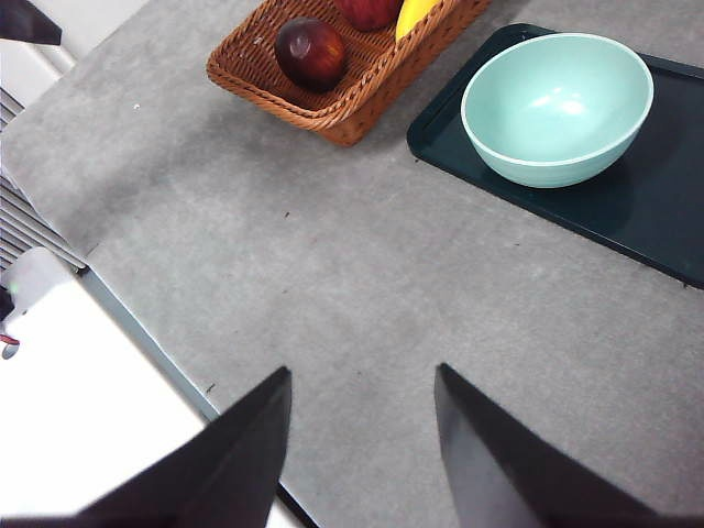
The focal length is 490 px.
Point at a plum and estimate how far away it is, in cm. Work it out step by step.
Position in the image: (311, 53)
Opposite edges: (288, 76), (335, 30)
Apparent size = sqrt((335 - 288)**2 + (76 - 30)**2) = 66 px
True size ~ 6.1 cm
Distance = focal length * true size / apparent size = 490 * 6.1 / 66 = 45.3 cm
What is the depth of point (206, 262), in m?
0.44
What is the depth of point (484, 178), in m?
0.39
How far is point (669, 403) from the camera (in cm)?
27.7
